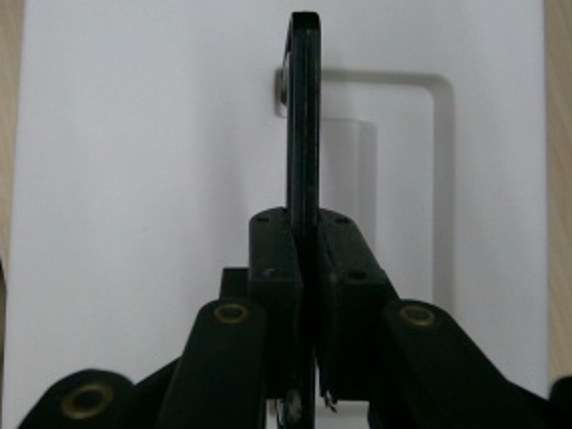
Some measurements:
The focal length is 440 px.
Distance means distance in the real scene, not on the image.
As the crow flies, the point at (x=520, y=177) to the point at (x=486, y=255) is 26mm.
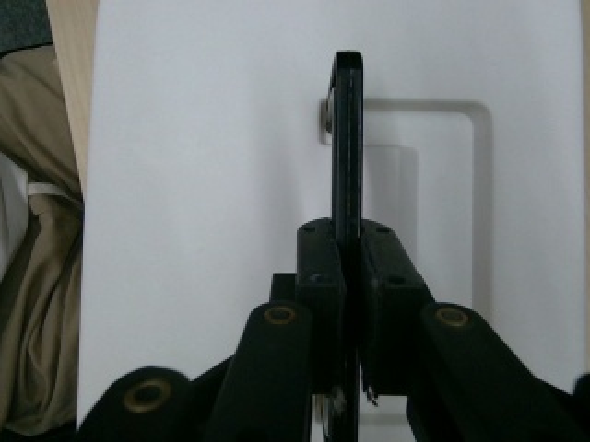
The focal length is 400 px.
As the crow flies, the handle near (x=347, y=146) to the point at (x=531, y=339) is 100mm.
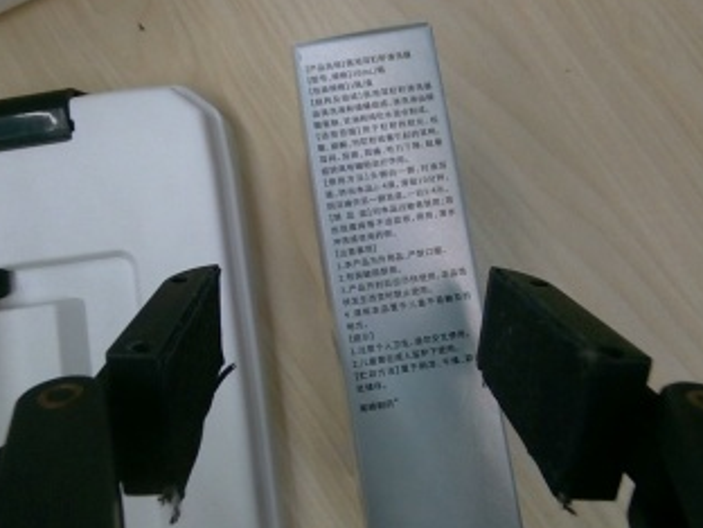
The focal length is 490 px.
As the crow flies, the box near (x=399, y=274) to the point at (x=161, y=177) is 105mm.
